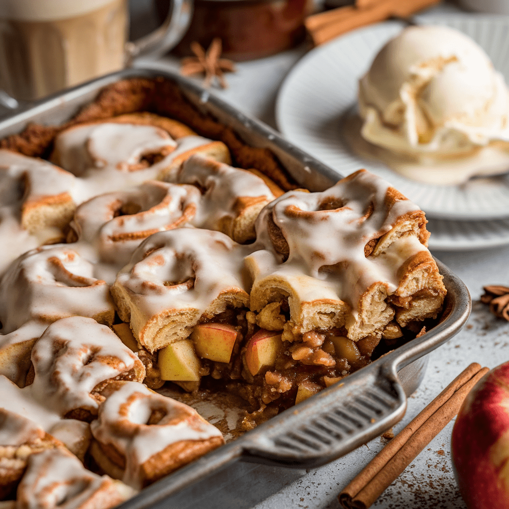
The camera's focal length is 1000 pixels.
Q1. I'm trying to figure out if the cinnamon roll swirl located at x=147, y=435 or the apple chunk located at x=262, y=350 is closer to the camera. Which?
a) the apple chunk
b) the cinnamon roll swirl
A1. b)

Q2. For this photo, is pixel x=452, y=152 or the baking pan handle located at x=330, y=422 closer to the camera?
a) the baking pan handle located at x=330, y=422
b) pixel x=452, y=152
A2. a)

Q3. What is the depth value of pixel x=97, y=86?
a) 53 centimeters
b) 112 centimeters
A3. a)

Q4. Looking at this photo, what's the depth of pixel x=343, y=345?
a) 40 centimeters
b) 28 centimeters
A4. a)

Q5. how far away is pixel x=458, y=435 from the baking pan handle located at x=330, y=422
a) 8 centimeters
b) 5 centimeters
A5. b)

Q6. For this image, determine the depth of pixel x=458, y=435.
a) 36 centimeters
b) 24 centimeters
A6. a)

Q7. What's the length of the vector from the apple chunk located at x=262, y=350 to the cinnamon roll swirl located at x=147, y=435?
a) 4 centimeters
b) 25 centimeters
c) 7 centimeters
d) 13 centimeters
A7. c)

